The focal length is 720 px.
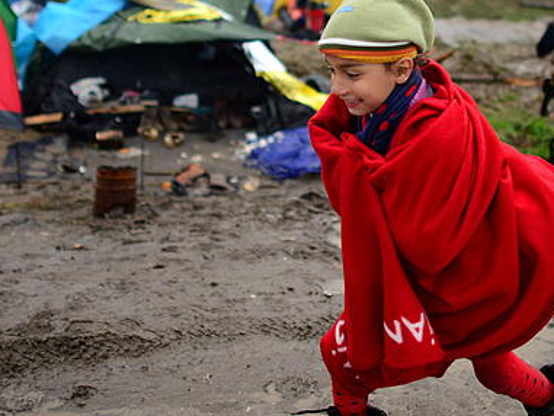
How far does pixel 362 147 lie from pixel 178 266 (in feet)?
8.88

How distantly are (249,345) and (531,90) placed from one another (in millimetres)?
8472

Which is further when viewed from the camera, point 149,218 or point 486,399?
point 149,218

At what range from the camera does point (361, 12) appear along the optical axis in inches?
80.5

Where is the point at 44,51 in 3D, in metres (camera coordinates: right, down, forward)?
(-2.73, -1.84, 8.41)

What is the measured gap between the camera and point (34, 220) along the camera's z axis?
5.49m

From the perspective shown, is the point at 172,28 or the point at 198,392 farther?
the point at 172,28

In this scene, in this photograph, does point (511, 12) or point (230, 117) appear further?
point (511, 12)

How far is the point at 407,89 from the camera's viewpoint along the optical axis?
7.10ft

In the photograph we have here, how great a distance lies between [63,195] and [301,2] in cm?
842

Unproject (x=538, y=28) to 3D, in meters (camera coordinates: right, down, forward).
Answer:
(5.84, -4.00, 15.48)

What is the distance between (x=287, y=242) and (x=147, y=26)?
167 inches

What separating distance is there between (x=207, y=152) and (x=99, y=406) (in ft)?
16.6

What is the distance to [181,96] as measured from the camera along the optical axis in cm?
872

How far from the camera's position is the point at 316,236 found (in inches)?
215

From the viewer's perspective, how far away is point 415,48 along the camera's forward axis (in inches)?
82.8

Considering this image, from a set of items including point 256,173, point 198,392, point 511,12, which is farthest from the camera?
point 511,12

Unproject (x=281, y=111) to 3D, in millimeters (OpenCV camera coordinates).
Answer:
(52, -1130, 8276)

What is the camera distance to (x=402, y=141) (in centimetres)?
207

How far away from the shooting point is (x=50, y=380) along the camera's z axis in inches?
129

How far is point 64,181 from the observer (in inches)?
265

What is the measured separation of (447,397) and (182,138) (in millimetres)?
5423

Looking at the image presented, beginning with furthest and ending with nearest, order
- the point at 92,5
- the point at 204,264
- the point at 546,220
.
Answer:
the point at 92,5 > the point at 204,264 > the point at 546,220
